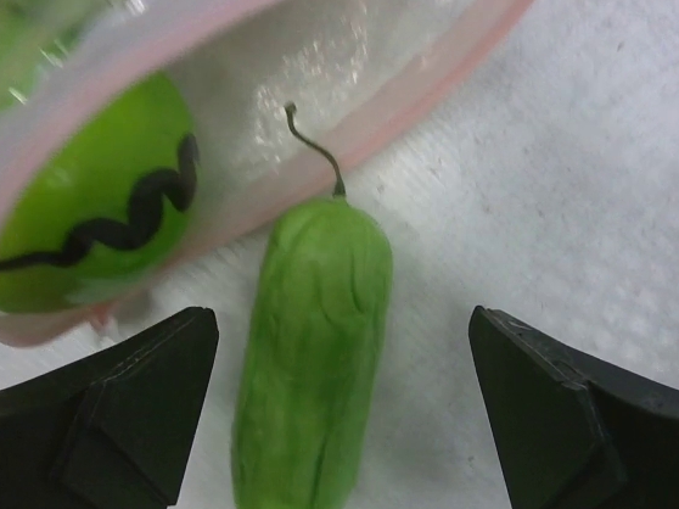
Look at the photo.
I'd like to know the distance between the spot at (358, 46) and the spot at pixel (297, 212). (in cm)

~6.8 cm

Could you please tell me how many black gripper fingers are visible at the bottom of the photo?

There are two black gripper fingers visible.

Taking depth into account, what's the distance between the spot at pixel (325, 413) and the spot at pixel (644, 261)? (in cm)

~13.1 cm

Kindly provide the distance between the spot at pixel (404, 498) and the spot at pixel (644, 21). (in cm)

~20.0 cm

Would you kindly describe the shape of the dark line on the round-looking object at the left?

The dark line is wavy, like a squiggle.

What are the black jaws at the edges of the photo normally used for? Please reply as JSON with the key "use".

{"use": "gripping and picking up objects"}

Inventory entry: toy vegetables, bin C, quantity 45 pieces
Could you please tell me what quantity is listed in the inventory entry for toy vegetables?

The listed quantity is 45 pieces.

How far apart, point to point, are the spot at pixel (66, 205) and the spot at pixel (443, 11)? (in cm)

~13.8 cm

